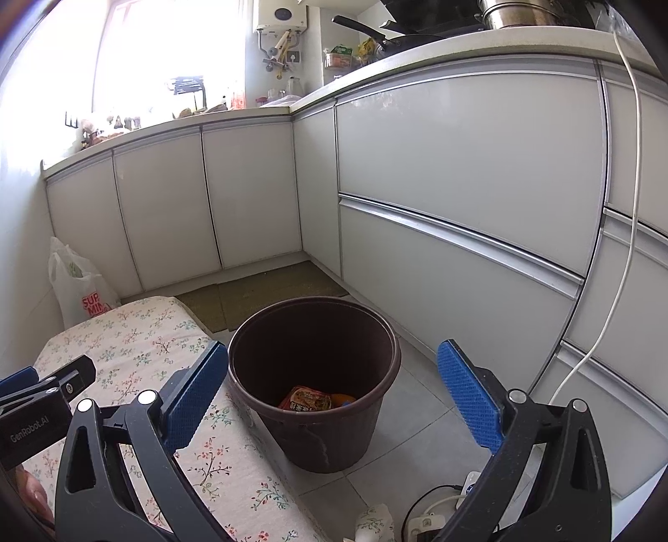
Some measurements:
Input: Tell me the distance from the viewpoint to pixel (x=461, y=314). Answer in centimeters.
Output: About 48.2 centimeters.
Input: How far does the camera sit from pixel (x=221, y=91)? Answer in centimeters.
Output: About 116.7 centimeters.
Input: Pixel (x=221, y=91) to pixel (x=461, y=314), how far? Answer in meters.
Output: Roughly 1.671 meters.
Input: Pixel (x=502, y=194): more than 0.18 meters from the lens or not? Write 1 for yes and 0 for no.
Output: 1
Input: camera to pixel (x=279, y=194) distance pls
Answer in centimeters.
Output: About 111.0 centimeters.
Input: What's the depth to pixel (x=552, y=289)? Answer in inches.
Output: It's 11.3 inches away.
